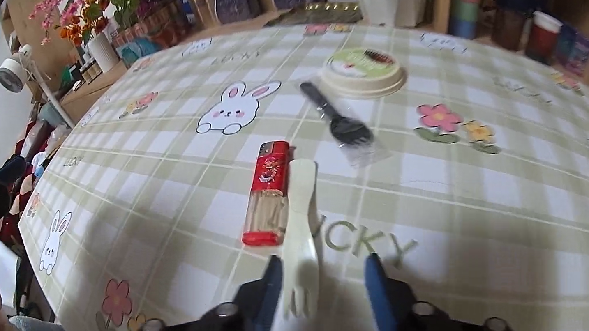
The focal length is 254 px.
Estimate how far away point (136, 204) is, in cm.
18.9
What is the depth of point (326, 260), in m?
0.147
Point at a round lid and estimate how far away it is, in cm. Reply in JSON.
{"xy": [363, 68], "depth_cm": 22.8}
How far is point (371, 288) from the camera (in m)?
0.107
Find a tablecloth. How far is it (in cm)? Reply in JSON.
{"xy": [468, 225], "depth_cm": 14.7}
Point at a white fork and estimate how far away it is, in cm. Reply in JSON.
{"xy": [300, 225], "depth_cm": 16.1}
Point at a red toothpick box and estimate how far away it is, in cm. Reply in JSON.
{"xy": [268, 195], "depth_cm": 16.7}
